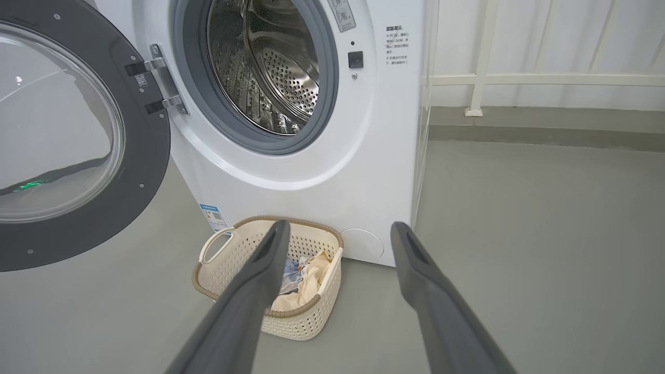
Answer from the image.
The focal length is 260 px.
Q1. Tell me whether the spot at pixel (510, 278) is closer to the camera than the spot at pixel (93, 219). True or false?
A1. False.

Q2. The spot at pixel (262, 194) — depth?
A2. Roughly 60 cm.

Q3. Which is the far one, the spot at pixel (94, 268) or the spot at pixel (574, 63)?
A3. The spot at pixel (574, 63).

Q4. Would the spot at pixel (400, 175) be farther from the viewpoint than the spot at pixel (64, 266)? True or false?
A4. False.

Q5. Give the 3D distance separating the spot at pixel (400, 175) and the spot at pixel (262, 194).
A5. Roughly 32 cm.

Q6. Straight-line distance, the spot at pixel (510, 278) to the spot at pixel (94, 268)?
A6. Roughly 110 cm.

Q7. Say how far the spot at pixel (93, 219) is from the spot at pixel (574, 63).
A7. Roughly 151 cm.

